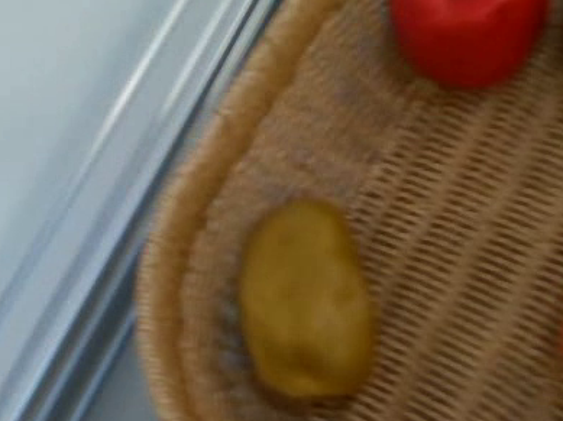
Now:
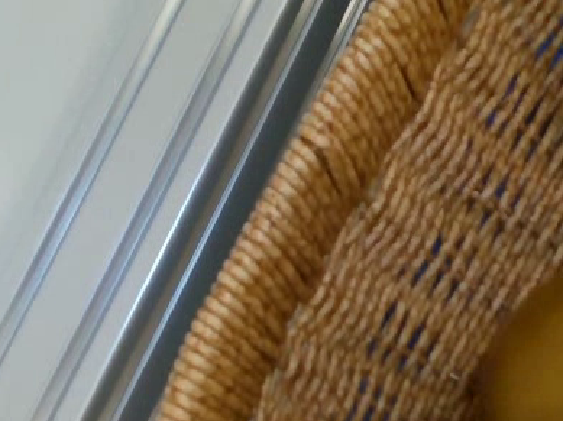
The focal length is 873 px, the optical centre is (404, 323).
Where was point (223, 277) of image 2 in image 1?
[180, 170]
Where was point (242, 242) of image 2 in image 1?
[189, 156]
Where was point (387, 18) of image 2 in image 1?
[256, 61]
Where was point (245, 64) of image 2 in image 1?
[178, 122]
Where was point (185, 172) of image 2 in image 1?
[141, 181]
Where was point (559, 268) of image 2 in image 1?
[349, 200]
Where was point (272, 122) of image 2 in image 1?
hidden
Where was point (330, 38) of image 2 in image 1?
hidden
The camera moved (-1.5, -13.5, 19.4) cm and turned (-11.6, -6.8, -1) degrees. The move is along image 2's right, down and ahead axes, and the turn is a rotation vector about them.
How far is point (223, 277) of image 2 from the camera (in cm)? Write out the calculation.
In image 1: (180, 170)
Lens distortion: small
Without the rotation = (180, 170) rotated by (11.6, 6.8, 1) degrees = (283, -19)
Shift in y = -19 - 277 = -296 px
Pixels from centre = -19 - 323 = -342 px
Depth = (focal length × move down - pixels from centre × move ahead) / shift = (873 × (-13.5) - (-342) × 19.4) / (-296) = (-11785.5 - (-6634.8)) / (-296) = -5150.7 / (-296) = 17.4 cm
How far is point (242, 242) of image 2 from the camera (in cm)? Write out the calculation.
In image 1: (189, 156)
Lens distortion: small
Without the rotation = (189, 156) rotated by (11.6, 6.8, 1) degrees = (291, -34)
Shift in y = -34 - 242 = -276 px
Pixels from centre = -34 - 323 = -357 px
Depth = (focal length × move down - pixels from centre × move ahead) / shift = (873 × (-13.5) - (-357) × 19.4) / (-276) = (-11785.5 - (-6925.8)) / (-276) = -4859.7 / (-276) = 17.6 cm
